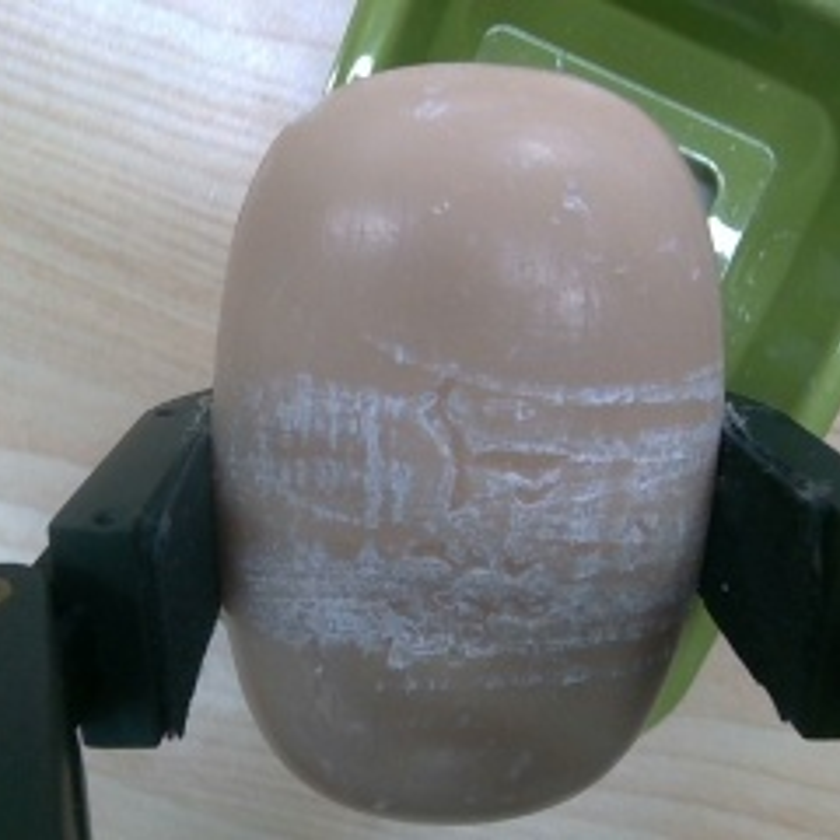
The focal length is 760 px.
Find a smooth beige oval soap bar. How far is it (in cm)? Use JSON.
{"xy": [467, 404], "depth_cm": 6.6}
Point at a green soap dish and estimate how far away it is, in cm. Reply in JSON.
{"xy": [803, 92], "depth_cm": 12.2}
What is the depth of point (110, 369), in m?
0.150
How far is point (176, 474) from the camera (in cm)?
7.3
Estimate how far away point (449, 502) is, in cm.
6.9
